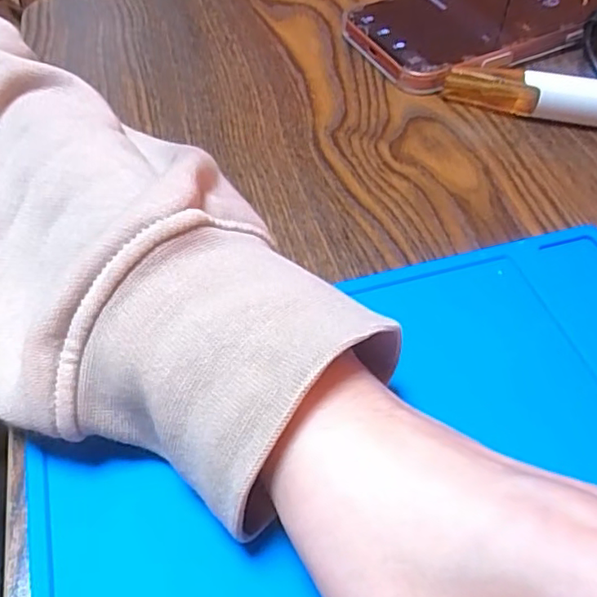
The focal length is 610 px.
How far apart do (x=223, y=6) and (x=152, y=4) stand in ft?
0.151

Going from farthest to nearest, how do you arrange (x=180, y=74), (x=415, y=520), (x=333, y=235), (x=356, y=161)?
(x=180, y=74) → (x=356, y=161) → (x=333, y=235) → (x=415, y=520)

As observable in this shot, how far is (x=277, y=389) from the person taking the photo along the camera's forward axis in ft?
0.486

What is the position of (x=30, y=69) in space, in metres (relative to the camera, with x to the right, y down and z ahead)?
(-0.100, -0.086, 0.223)

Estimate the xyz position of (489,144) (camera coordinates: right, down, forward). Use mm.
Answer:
(91, -73, 295)

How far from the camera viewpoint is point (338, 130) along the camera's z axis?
29.8 centimetres

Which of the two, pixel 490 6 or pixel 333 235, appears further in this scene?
pixel 490 6

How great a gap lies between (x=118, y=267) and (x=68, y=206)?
0.042 m

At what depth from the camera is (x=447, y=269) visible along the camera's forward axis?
242 mm

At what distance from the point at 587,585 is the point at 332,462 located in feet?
0.183

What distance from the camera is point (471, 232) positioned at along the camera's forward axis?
10.17 inches

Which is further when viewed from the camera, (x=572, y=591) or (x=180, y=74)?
(x=180, y=74)

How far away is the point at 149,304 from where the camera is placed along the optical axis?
0.542 feet

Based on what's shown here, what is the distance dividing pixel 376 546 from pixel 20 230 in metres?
0.149

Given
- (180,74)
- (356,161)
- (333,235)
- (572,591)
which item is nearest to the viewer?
(572,591)

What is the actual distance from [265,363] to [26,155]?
0.118m

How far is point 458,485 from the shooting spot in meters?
0.135

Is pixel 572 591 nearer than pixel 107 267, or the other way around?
pixel 572 591

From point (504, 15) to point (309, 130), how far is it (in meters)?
0.146

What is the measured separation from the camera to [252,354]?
0.154 metres

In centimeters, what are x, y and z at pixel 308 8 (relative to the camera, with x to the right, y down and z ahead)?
(0.6, -18.0, 37.7)

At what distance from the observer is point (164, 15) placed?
1.214 feet

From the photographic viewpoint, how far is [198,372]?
0.513ft
